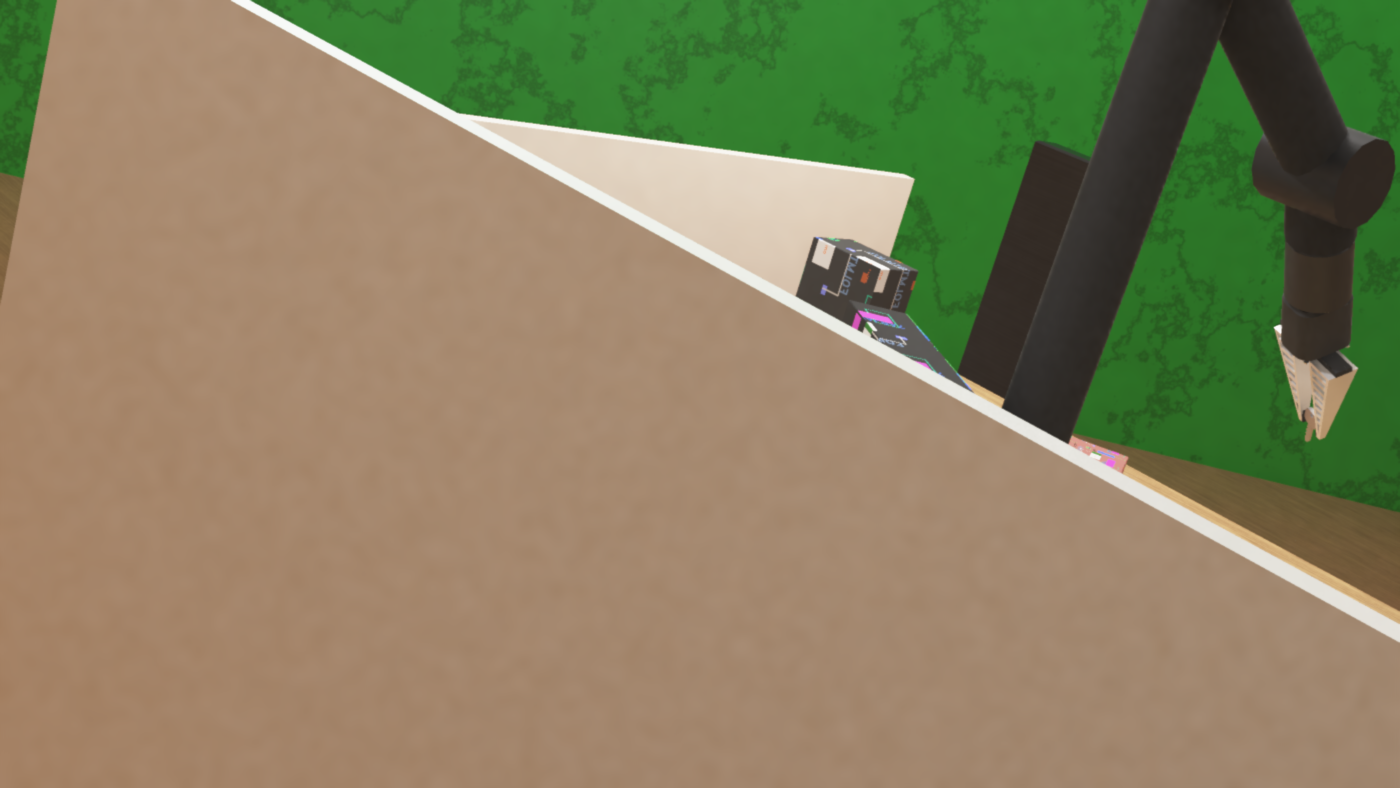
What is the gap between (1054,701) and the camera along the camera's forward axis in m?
0.824

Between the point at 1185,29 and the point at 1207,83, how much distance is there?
11.783ft

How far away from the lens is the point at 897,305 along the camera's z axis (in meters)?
2.071

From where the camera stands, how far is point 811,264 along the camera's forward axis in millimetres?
2091

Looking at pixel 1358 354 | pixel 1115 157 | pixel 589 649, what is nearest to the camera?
pixel 589 649

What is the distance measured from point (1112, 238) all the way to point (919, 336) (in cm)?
23.1

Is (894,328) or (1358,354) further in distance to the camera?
(1358,354)

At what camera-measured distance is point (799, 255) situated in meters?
2.425

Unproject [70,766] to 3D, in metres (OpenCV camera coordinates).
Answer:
(-0.494, 0.292, 1.513)

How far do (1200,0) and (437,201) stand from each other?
0.631 m

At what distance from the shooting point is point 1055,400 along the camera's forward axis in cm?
153.4

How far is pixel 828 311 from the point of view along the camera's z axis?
207.6cm

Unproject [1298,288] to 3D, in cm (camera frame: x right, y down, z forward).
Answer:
(52.4, -9.2, 169.0)

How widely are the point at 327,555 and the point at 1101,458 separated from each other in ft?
3.352

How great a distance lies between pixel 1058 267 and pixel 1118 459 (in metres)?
0.563

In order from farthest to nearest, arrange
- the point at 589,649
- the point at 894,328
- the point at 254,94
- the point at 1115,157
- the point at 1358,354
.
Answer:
the point at 1358,354 > the point at 894,328 > the point at 1115,157 > the point at 254,94 > the point at 589,649

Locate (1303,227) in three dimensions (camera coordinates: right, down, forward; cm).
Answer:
(51.4, -14.2, 164.2)

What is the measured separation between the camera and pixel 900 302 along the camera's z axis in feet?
6.801

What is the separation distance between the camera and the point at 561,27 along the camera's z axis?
15.276 ft

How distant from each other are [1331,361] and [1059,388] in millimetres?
350

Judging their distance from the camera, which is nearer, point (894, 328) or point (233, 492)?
point (233, 492)

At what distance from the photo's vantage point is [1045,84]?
4.839 meters

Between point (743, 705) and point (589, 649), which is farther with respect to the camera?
point (589, 649)
